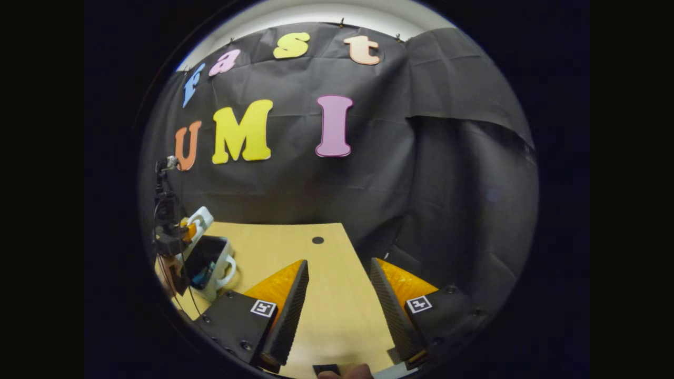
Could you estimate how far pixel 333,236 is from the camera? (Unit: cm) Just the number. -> 69.4
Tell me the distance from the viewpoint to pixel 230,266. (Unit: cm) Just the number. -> 42.8
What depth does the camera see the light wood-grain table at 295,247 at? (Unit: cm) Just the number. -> 59.8
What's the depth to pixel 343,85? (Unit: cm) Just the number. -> 61.1
